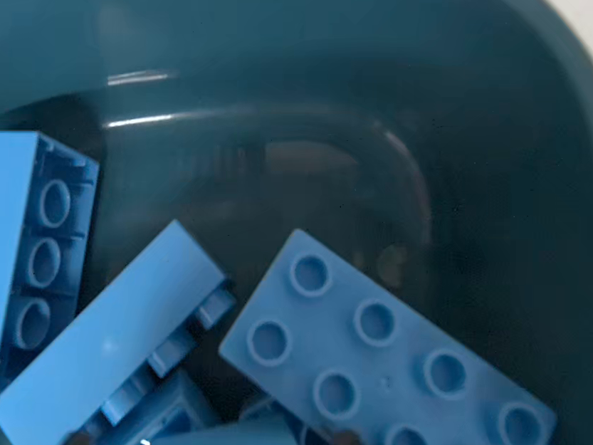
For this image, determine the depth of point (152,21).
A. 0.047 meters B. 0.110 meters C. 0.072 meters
B. 0.110 meters
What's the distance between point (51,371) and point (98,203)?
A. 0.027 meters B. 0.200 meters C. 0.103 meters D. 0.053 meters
D. 0.053 meters
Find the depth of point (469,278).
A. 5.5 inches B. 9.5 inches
A. 5.5 inches
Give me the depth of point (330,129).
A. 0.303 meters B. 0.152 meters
B. 0.152 meters
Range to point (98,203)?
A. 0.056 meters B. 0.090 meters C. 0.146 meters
C. 0.146 meters
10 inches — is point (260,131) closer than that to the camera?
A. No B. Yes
B. Yes
